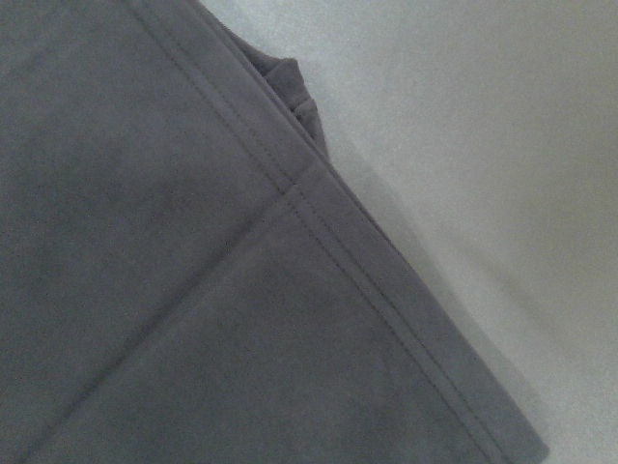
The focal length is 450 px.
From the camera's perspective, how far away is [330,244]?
7.07 inches

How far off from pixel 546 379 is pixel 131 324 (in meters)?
0.166

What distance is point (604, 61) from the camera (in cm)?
17.5

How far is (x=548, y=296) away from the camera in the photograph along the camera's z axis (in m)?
0.174

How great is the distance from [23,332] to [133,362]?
4.9 cm

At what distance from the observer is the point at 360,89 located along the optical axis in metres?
0.181

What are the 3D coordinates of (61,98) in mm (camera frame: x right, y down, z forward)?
(-104, -56, 187)

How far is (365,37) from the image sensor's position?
182 millimetres

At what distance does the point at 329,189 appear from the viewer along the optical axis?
0.180m

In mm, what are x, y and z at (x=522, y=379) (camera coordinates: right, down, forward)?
(83, 58, 173)

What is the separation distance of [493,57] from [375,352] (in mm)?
127

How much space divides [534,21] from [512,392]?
14.7 cm

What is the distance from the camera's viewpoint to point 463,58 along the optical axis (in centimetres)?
17.9

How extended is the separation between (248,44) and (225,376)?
0.444 feet

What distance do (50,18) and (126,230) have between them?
96 mm

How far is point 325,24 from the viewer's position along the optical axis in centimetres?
18.3

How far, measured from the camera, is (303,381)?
17.5cm

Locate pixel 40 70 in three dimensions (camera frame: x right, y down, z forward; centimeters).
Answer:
(-11.4, -6.8, 18.8)
